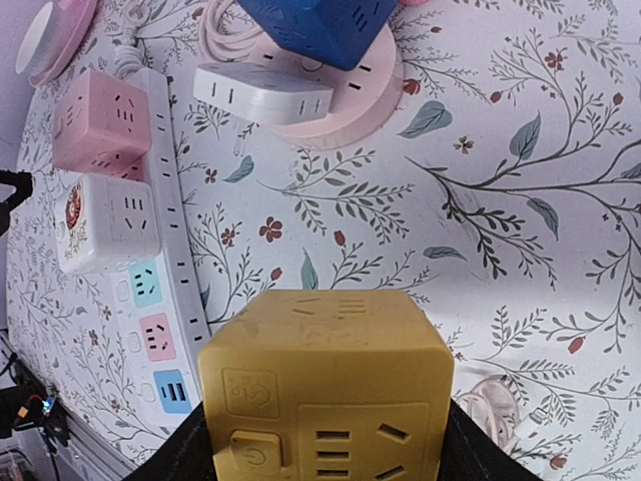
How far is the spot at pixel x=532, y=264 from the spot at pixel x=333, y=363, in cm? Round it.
15cm
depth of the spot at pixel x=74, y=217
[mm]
178mm
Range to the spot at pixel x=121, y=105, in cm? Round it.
21cm
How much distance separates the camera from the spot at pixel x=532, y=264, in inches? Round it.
7in
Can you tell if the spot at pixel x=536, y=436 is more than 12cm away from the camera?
yes
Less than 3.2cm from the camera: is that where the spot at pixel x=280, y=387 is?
no
